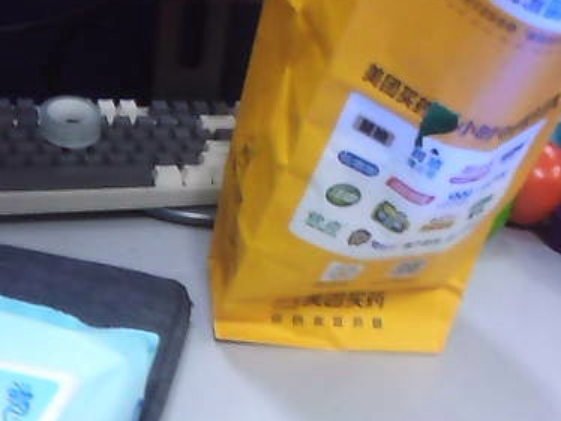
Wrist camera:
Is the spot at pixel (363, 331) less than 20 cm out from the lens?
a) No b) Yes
a
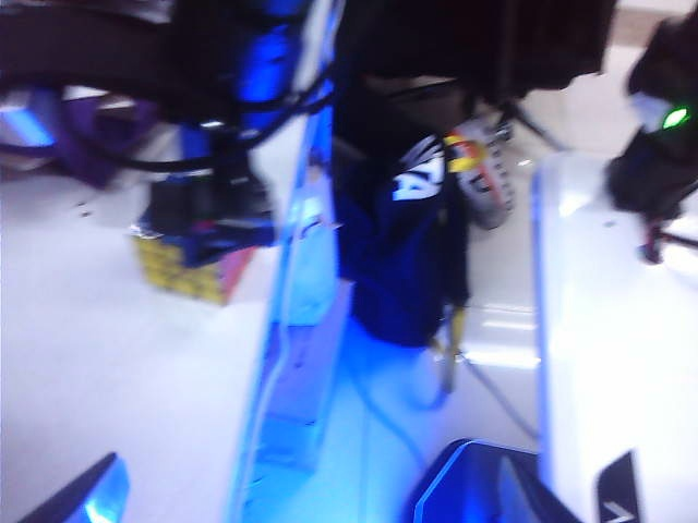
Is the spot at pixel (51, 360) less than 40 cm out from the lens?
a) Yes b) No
a
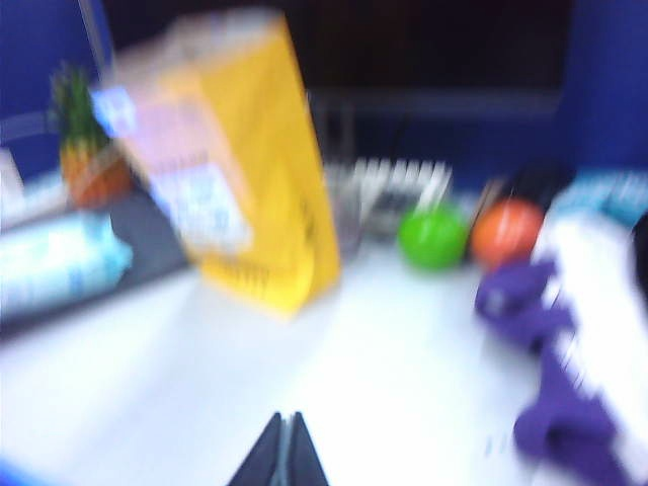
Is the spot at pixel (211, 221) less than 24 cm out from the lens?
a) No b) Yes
a
